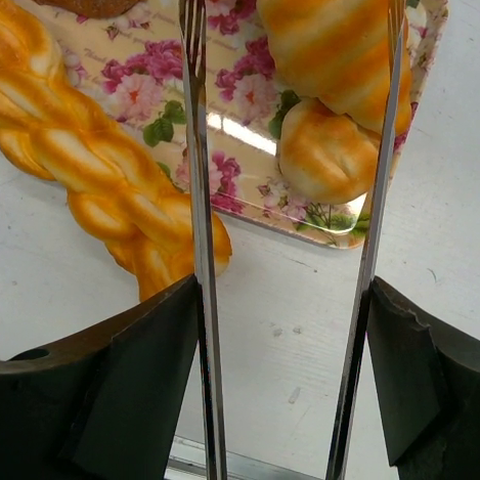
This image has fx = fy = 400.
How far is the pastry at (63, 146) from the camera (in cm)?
24.8
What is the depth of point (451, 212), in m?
0.33
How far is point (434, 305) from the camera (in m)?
0.33
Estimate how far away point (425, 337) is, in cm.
8.8
